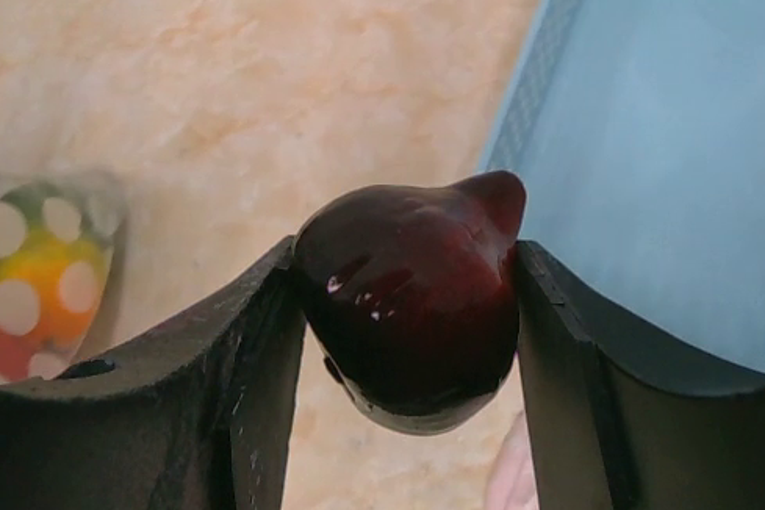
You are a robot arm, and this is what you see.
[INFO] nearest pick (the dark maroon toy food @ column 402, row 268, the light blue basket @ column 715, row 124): the dark maroon toy food
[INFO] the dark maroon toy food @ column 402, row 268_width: 1.7 inches
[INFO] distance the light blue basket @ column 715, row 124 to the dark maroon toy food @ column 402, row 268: 12.6 inches
